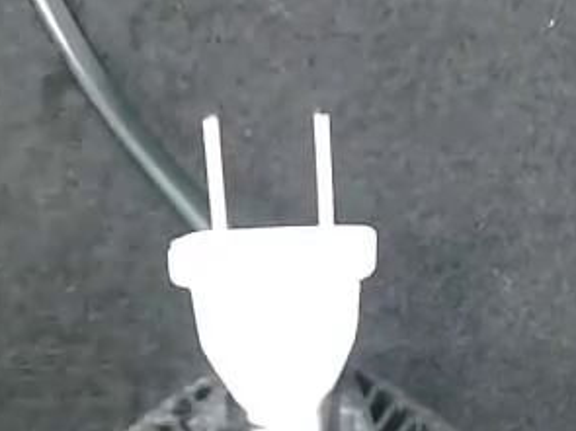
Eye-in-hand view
Give me the range from the camera to the spot at 145,123. Roughly is fine. Write numbers in words.

sixteen centimetres

Guess how far the spot at 370,151 is from the lens. Roughly is fine. Write numbers in words.

sixteen centimetres

Find the distance between the spot at 370,151 and the spot at 145,123. Roughly is fine. Write numbers in words.

four centimetres

how far away is the spot at 223,281 from the camera in this shot
Roughly is fine. Write numbers in words.

eleven centimetres

Range to the spot at 510,55? Roughly is fine. Write numbers in words.

sixteen centimetres

distance camera the spot at 96,203
Roughly is fine. Write numbers in words.

sixteen centimetres

Could you tell me how far apart the spot at 567,338 and the spot at 510,55 really are? Roughly is fine. Write numbers in words.

five centimetres

How much distance separates the camera from the spot at 57,268? Roughly is fine. Write numbers in words.

fifteen centimetres

